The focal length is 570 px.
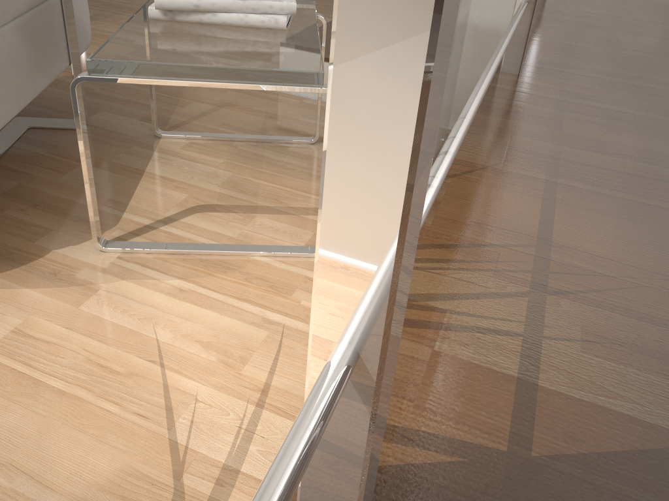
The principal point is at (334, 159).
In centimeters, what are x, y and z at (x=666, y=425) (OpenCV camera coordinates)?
(19, 15, 33)

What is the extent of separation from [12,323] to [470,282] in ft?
2.78

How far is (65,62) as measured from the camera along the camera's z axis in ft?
4.86

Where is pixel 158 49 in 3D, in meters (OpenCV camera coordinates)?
(-0.32, -0.20, 1.03)

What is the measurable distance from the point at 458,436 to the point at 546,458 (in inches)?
1.8

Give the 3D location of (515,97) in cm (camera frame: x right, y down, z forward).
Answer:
(25, -9, 80)

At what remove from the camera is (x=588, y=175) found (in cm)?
60

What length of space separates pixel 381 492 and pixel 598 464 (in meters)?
0.12

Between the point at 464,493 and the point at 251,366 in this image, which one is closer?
the point at 464,493

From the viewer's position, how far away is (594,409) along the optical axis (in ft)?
1.10

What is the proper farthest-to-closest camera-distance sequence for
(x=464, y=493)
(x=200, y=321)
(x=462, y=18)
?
(x=462, y=18)
(x=200, y=321)
(x=464, y=493)

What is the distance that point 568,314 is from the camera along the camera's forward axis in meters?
0.41

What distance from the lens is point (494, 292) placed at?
1.39 feet

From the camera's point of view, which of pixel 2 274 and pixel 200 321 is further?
pixel 2 274

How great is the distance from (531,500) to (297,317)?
761 mm

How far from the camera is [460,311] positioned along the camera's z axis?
1.32ft

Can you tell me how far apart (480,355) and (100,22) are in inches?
102

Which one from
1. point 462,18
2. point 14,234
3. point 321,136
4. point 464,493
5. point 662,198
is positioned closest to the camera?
point 464,493

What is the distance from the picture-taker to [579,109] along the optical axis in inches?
30.5

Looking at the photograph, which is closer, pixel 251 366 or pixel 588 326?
pixel 588 326

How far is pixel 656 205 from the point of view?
558 mm

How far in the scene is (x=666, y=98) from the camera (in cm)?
84

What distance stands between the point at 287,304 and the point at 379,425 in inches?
32.7
